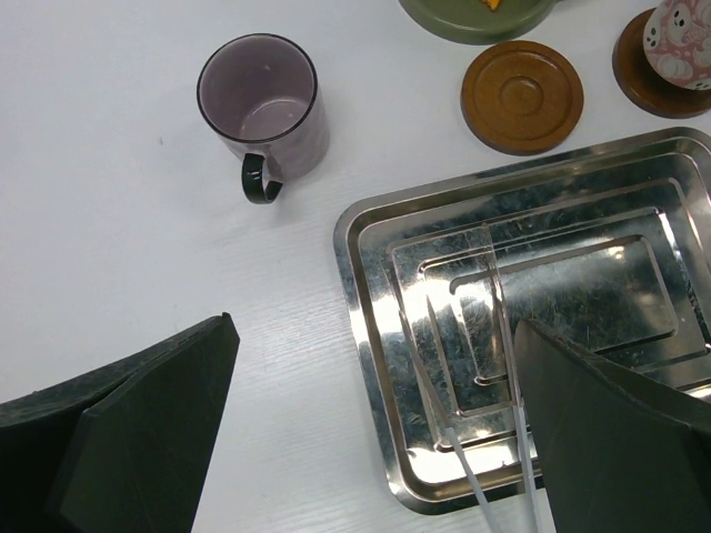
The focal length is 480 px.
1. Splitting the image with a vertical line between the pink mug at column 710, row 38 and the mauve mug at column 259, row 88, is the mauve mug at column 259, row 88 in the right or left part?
Left.
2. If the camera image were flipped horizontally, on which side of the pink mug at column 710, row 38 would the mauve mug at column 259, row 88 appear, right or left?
Right.
